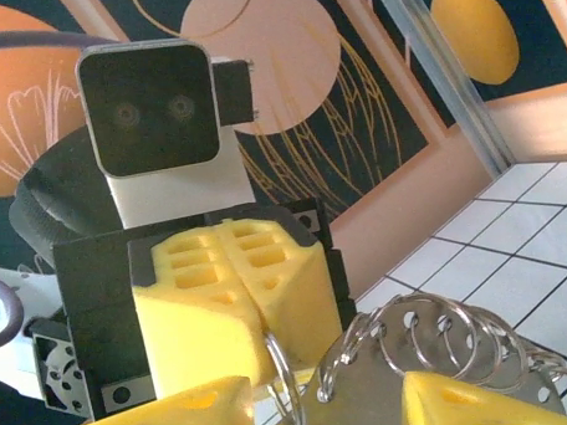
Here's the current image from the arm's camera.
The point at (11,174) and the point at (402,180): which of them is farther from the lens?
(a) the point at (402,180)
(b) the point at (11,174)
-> a
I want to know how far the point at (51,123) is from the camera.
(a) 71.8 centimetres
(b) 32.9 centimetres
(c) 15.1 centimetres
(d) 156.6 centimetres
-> a
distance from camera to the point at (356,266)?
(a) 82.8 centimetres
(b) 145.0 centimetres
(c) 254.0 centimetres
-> a
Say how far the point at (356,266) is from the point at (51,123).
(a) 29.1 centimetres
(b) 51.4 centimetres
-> b
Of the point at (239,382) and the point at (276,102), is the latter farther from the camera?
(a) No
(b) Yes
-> b
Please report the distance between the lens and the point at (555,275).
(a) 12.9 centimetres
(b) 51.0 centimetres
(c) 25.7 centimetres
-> b
